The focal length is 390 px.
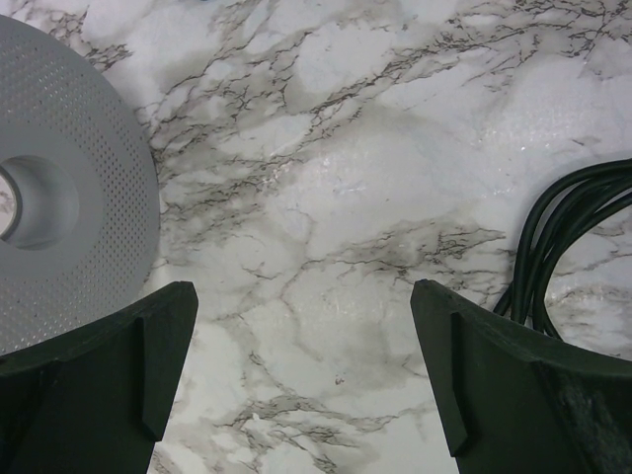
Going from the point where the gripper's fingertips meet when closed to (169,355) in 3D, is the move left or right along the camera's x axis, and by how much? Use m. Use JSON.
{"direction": "left", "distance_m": 0.041}

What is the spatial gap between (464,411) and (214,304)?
0.809 ft

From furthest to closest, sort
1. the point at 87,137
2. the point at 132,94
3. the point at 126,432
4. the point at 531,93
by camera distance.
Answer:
the point at 132,94 → the point at 87,137 → the point at 531,93 → the point at 126,432

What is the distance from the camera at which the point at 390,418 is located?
0.28m

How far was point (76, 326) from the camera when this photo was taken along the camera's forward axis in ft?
0.82

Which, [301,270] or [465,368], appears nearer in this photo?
[465,368]

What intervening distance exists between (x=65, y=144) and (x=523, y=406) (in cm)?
27.1

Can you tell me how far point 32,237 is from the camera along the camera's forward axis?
23.2 cm

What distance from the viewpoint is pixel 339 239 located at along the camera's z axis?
10.71 inches

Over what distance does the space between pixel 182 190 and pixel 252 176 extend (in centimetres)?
6.4

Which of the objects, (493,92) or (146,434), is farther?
(493,92)

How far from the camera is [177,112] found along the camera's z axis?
0.30 m

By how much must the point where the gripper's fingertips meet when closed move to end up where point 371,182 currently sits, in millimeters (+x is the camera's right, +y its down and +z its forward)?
(41, -57, 110)

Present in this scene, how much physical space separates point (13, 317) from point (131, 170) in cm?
12.5

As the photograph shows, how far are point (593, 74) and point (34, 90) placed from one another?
1.024ft

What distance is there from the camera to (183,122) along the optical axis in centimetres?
30.0

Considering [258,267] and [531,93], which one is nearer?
[531,93]

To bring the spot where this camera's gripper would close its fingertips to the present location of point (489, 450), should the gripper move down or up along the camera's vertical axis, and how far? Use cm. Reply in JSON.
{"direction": "down", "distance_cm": 2.8}

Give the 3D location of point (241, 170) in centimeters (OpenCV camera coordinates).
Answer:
(-5.7, -5.1, 28.9)

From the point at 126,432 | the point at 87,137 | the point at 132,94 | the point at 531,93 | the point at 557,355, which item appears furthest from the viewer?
the point at 132,94

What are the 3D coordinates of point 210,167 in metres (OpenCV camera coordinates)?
(-0.083, -0.055, 0.297)

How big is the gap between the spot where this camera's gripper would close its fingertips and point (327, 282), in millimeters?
132

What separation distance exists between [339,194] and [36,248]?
19.0cm

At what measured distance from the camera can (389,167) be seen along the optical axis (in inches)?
9.98

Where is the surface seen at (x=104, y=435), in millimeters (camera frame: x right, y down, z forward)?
(-48, 44, 87)

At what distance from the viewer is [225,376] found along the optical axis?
1.056 ft

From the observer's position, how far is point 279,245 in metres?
0.29
